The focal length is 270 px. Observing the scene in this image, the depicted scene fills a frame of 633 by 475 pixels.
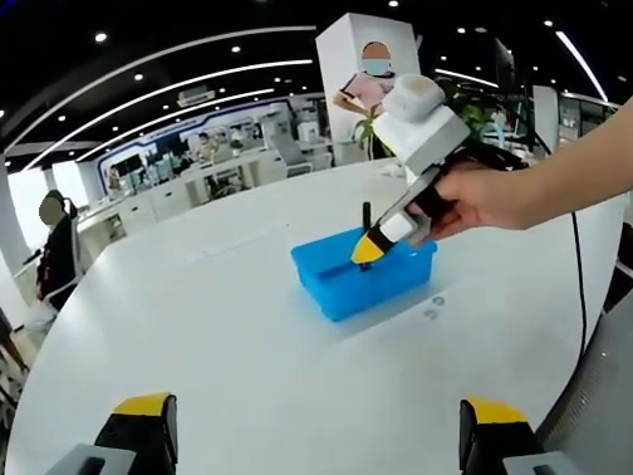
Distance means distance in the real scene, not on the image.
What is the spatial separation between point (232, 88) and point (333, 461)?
217.70 inches

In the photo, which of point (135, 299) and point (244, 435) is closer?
point (244, 435)

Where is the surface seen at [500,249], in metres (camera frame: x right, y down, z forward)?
(0.319, 0.011, 0.381)

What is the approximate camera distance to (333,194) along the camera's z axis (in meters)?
0.80

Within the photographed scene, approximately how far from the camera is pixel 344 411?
19.2 cm

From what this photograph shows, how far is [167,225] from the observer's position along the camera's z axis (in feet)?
2.84

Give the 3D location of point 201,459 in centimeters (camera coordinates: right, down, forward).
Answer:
(-10.4, 19.0, 15.5)

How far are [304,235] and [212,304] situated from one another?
245 mm

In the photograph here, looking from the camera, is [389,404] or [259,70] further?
[259,70]

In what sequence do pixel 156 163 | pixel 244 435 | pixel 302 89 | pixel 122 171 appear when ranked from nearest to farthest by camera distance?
pixel 244 435 → pixel 122 171 → pixel 156 163 → pixel 302 89

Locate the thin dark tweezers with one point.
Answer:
(367, 216)

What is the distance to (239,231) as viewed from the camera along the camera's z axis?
2.109 feet

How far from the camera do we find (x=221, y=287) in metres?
0.42

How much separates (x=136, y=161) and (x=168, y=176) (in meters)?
0.74

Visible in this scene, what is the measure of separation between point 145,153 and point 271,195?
4.95m

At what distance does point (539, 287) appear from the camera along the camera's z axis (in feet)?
0.90

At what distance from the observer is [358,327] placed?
0.29 meters

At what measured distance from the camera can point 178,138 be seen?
448.5 centimetres
